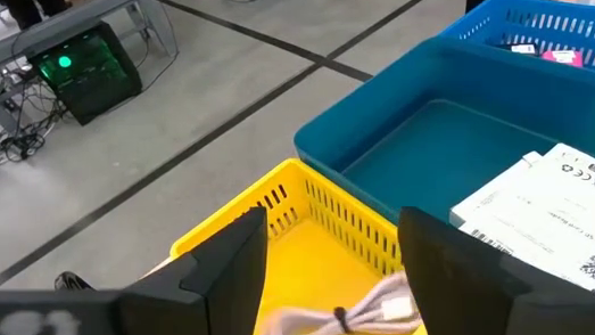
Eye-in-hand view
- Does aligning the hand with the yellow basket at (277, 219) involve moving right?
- no
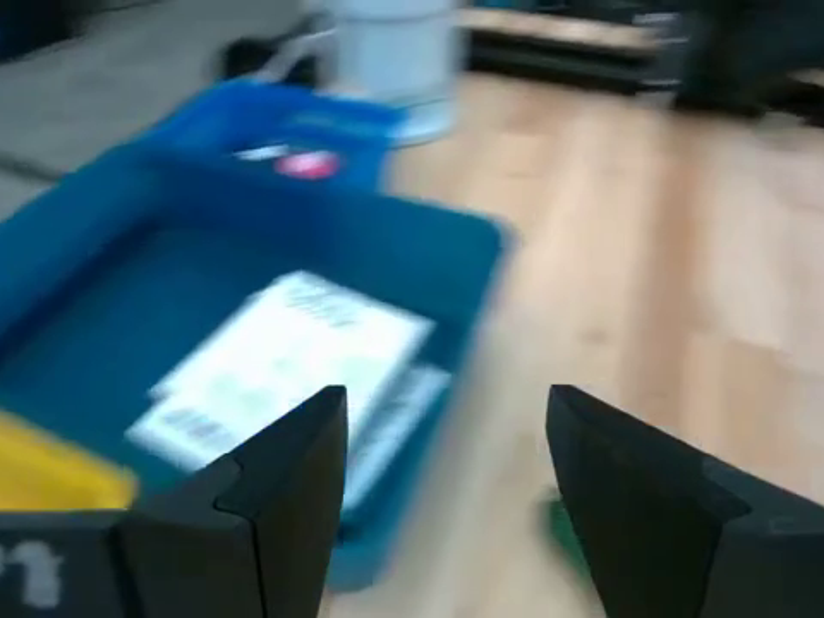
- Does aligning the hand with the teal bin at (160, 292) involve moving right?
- no
